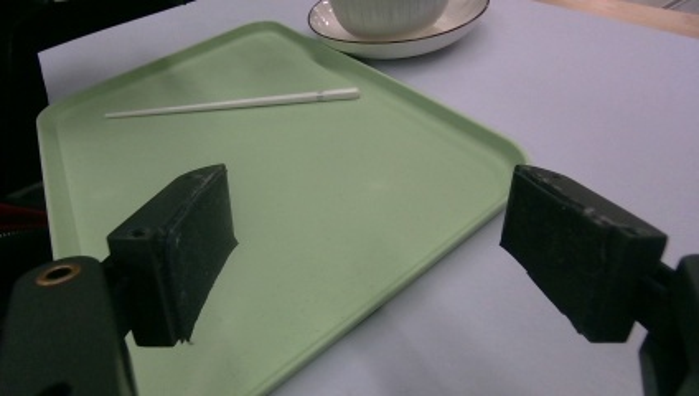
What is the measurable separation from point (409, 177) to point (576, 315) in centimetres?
15.6

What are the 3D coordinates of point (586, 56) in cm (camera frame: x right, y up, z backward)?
(20.5, 12.2, -30.7)

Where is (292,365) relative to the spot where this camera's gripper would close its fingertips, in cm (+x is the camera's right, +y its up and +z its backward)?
(-3.3, -6.6, -4.3)

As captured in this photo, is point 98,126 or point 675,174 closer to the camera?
point 675,174

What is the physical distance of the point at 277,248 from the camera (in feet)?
0.686

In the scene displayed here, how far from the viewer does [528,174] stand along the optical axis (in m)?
0.098

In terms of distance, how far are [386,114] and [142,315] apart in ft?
0.786

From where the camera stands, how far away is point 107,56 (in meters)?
0.463

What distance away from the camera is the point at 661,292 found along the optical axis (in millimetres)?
69

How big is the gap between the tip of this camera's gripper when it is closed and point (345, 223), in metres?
0.103

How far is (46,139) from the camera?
0.311 meters

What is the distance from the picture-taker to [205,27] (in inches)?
19.13

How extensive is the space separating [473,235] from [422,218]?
1.16 inches

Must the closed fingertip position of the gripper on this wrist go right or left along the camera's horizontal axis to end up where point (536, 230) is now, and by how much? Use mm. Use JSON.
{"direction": "right", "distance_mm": 41}

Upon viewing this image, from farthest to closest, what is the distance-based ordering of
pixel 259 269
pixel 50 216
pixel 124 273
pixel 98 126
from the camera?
1. pixel 98 126
2. pixel 50 216
3. pixel 259 269
4. pixel 124 273

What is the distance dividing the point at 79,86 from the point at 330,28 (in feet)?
0.978

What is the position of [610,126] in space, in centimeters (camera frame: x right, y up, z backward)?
(17.9, 4.9, -24.4)

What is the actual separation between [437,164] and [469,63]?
14.3 centimetres

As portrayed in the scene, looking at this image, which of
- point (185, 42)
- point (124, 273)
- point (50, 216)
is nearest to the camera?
point (124, 273)

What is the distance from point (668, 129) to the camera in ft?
0.766

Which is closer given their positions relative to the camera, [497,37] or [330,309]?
[330,309]

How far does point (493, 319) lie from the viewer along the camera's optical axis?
0.541 feet

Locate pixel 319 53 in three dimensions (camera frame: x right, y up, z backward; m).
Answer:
(-0.030, 0.145, -0.361)

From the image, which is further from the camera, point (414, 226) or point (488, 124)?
point (488, 124)

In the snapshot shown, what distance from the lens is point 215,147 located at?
0.937 feet

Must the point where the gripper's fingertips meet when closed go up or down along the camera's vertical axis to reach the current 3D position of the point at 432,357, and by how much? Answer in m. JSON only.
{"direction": "down", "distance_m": 0.064}

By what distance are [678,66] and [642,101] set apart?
0.195 feet
